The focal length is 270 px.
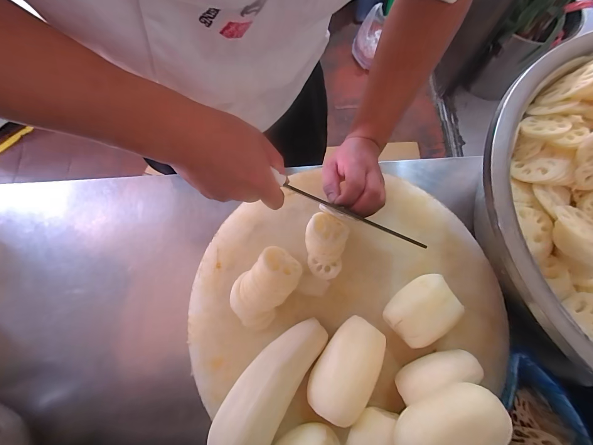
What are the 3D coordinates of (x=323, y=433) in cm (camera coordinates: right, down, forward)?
(3.3, 25.7, 32.3)

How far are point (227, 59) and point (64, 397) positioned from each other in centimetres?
57.2

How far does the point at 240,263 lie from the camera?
423 millimetres

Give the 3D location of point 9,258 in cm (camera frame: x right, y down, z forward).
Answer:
(-57.3, 7.1, 53.0)

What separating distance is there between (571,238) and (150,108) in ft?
1.630

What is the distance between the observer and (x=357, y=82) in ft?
5.362

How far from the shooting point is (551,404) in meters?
0.367

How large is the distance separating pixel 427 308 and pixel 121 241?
1.756 ft

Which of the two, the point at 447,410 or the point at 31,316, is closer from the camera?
the point at 447,410

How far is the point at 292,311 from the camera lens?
396mm

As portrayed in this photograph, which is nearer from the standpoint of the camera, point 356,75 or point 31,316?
point 31,316

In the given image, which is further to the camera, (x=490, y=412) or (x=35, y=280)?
(x=35, y=280)

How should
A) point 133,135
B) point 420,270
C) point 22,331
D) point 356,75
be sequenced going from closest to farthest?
point 133,135 < point 420,270 < point 22,331 < point 356,75

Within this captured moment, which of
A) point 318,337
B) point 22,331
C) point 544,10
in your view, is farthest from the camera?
point 544,10

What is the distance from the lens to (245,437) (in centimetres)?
30.6

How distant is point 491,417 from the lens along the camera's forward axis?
0.263m

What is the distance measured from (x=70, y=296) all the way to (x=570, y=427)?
794 mm

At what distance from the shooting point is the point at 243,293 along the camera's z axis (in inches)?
14.69

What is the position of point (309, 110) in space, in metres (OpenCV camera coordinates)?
(0.029, -0.250, 0.594)

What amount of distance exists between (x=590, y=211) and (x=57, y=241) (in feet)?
2.908

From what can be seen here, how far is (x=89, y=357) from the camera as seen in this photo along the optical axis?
44.9 centimetres

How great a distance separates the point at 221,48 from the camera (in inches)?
10.22

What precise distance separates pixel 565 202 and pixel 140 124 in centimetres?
53.1
